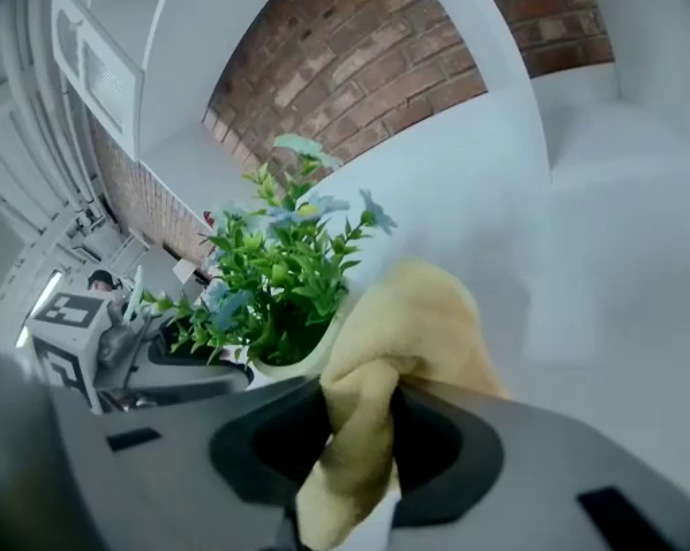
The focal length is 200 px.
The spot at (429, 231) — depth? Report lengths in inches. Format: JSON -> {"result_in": 10}
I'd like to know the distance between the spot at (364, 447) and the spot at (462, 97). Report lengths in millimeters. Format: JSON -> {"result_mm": 589}
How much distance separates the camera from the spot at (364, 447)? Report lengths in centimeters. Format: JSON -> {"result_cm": 8}
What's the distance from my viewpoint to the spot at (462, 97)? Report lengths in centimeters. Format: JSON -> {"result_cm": 32}
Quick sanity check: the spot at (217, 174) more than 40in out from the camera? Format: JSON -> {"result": false}
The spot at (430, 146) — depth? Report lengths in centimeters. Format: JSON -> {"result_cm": 35}
